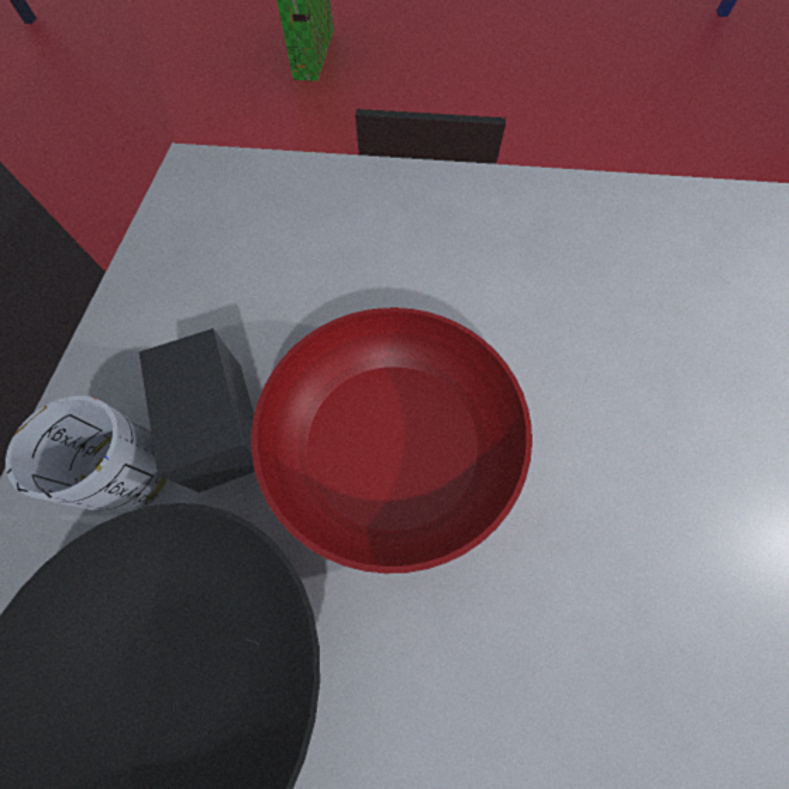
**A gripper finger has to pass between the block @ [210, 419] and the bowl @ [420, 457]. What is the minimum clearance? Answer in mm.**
4 mm

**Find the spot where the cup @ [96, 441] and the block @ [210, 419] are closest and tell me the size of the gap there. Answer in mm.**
11 mm

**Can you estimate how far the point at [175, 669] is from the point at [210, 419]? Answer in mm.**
143 mm

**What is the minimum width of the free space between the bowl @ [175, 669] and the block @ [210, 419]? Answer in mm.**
16 mm

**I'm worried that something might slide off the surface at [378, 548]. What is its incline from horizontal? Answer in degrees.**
49°

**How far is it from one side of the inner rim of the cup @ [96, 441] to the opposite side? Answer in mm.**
53 mm

